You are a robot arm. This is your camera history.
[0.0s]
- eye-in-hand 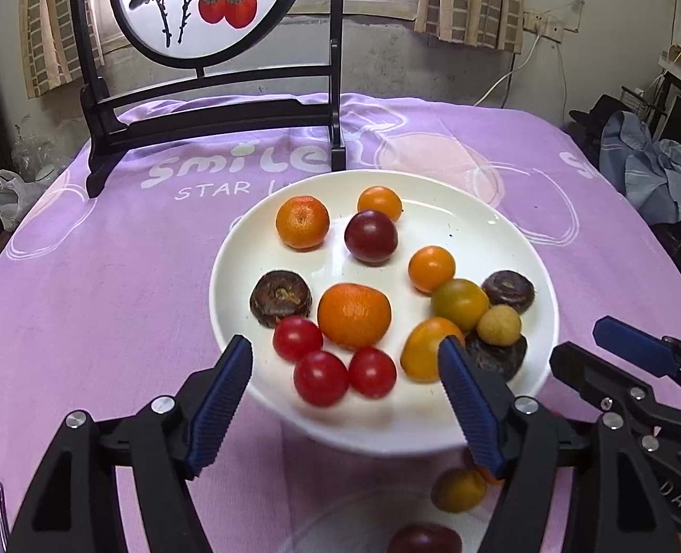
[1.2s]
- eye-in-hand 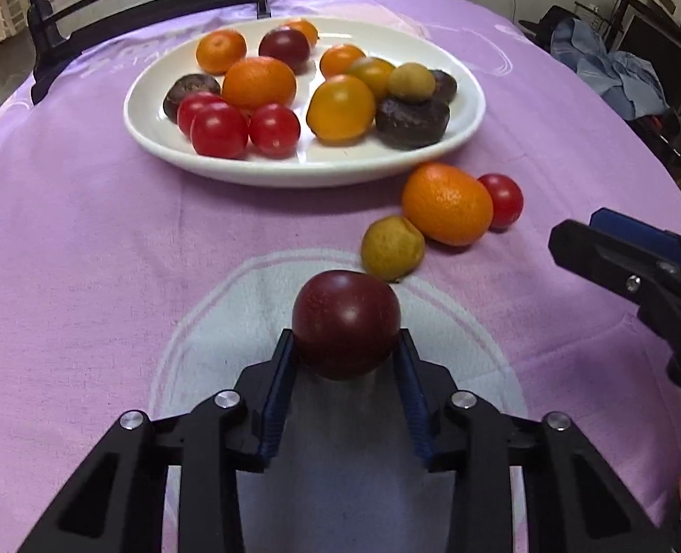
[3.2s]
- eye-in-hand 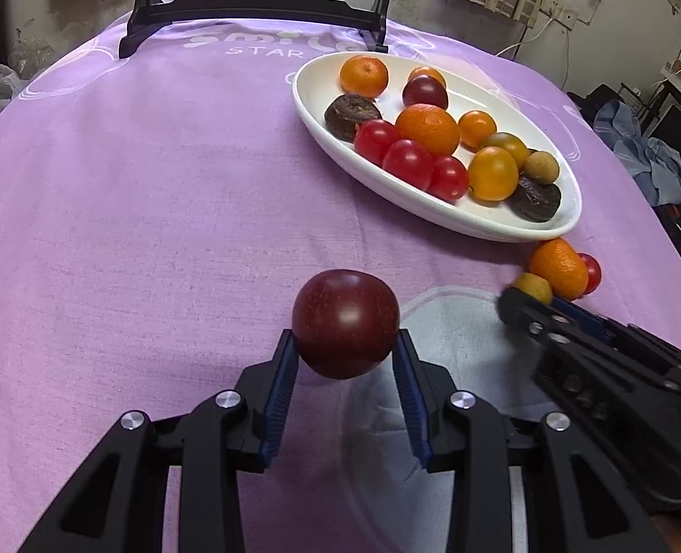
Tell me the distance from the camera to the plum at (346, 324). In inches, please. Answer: roughly 3.9 in
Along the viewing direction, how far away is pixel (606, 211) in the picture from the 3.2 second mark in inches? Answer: roughly 10.4 in
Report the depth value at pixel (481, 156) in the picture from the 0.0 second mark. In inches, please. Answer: roughly 14.8 in
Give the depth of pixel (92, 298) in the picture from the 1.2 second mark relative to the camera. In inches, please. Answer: roughly 5.0 in
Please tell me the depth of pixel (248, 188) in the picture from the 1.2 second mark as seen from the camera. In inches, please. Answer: roughly 6.5 in
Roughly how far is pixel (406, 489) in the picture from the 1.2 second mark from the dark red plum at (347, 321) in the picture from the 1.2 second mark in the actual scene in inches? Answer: roughly 2.8 in
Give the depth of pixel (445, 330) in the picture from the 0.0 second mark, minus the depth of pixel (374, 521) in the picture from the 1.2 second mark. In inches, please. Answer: 3.4 in
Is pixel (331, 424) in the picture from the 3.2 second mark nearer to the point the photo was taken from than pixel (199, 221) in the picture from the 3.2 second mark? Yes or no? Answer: yes
